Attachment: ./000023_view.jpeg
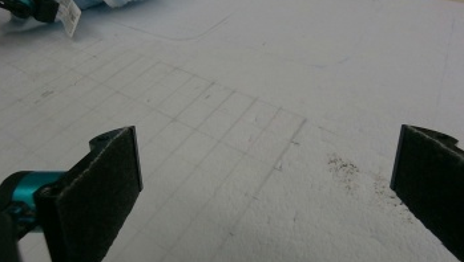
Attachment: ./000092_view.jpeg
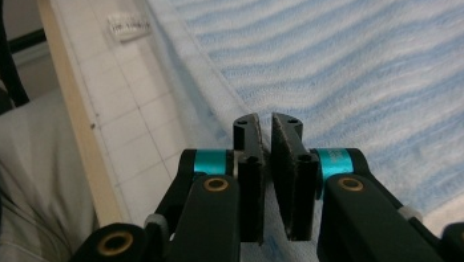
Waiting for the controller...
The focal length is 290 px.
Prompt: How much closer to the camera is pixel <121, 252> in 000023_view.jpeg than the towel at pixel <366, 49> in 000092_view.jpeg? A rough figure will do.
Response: 3 centimetres

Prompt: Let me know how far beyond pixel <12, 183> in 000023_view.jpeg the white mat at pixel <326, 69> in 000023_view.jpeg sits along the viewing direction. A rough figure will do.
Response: Roughly 16 centimetres

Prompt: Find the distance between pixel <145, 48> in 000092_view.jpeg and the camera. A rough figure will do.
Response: Roughly 19 centimetres

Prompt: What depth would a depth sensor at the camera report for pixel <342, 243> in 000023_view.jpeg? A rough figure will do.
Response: Roughly 14 centimetres

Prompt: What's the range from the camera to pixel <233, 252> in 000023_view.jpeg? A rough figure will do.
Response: Roughly 14 centimetres

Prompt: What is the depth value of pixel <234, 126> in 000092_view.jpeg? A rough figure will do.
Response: Roughly 10 centimetres

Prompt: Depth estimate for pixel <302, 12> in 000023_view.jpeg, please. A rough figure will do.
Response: Roughly 31 centimetres

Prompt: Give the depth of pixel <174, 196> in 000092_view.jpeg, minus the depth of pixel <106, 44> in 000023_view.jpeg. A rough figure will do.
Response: -21 centimetres

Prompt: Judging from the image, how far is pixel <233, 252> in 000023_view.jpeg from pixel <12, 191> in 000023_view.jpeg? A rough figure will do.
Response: Roughly 10 centimetres

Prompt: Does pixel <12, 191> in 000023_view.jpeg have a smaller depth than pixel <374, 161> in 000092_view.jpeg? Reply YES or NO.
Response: YES

